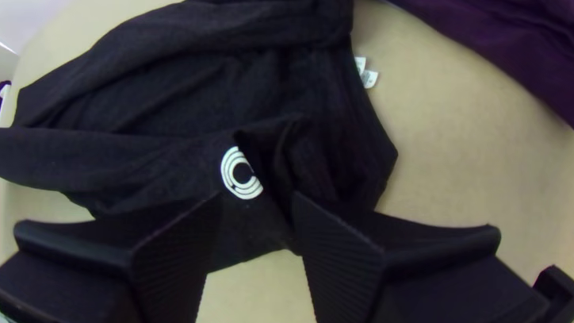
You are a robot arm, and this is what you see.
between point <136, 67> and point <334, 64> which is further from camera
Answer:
point <136, 67>
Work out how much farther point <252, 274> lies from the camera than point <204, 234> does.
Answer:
0.102 metres
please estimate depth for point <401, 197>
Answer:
0.169 metres
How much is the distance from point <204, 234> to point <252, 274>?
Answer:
0.118 metres
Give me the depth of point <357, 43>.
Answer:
0.194 metres
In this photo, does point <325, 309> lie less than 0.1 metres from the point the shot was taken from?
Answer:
yep
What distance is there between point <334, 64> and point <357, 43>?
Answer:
0.035 metres
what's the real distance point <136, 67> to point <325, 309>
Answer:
0.269 metres
